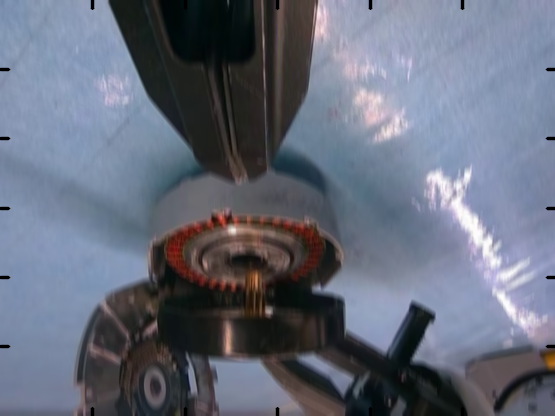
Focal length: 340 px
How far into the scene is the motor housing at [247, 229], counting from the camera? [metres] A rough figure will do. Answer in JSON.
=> {"answer_m": 0.14}
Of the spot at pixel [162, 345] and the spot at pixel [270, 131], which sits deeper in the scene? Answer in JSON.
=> {"answer": "spot at pixel [162, 345]"}
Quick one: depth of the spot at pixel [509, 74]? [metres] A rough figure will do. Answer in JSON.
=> {"answer_m": 0.15}
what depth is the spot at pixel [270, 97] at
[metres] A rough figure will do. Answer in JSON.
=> {"answer_m": 0.06}
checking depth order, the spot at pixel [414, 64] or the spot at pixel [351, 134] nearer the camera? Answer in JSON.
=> {"answer": "spot at pixel [414, 64]"}
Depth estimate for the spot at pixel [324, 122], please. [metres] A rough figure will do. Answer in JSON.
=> {"answer_m": 0.15}
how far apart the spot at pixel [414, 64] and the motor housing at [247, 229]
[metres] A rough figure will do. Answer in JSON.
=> {"answer_m": 0.09}
